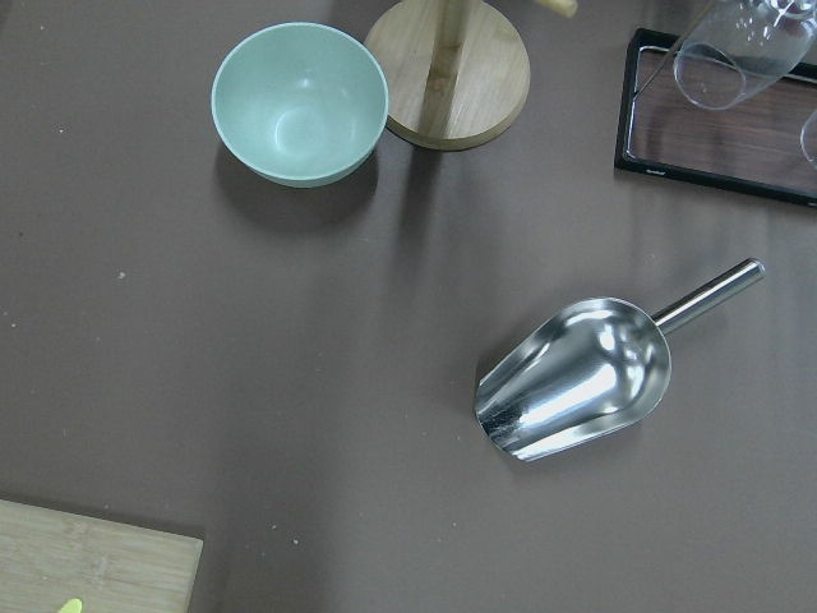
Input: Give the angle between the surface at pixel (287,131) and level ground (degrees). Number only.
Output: 7
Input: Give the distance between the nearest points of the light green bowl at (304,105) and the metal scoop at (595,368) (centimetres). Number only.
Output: 18
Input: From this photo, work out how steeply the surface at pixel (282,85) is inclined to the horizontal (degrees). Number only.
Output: 41
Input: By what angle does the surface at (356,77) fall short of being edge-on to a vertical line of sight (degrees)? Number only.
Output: 31
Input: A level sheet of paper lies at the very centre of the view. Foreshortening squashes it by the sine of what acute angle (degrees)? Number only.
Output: 77
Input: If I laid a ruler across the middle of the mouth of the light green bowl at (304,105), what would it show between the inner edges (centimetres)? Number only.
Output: 13
